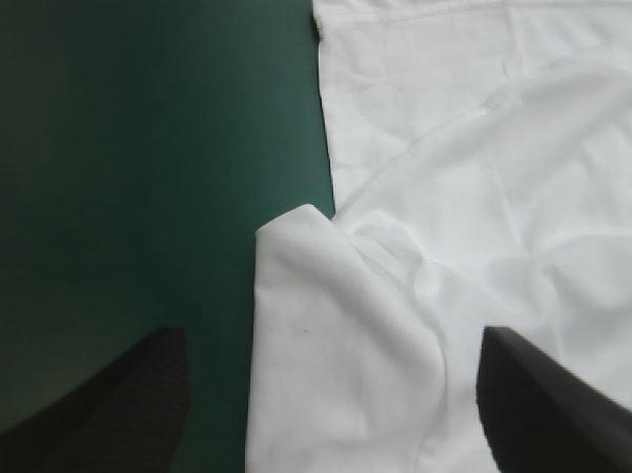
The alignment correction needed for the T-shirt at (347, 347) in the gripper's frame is 0.8cm to the right and 9.1cm down.
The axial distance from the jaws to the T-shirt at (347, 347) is 14.2cm.
